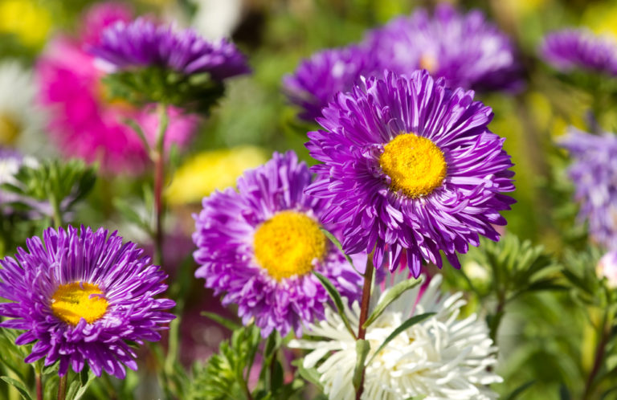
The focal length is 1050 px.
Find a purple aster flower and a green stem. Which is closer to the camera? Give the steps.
Purple aster flower: pixel (410, 169), depth ≈ 30.4 cm
Green stem: pixel (159, 184), depth ≈ 39.3 cm
Depths: 30.4 < 39.3
Closer: purple aster flower
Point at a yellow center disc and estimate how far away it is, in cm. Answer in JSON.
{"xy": [288, 244], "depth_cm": 34.3}
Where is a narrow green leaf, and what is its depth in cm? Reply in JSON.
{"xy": [335, 300], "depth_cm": 30.6}
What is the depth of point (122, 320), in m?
0.29
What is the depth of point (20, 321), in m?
0.29
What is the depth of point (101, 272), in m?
0.30
